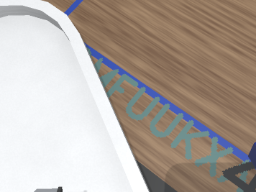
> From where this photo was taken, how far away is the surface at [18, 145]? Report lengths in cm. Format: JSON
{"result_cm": 20.1}
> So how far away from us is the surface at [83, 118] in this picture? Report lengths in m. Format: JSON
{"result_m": 0.201}
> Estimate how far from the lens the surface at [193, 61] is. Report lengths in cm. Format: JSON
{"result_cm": 20.7}
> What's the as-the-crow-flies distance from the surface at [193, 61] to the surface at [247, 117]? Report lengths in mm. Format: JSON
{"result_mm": 41}
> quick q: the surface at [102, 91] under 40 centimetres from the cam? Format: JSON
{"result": true}
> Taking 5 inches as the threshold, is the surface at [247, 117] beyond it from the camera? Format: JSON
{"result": true}
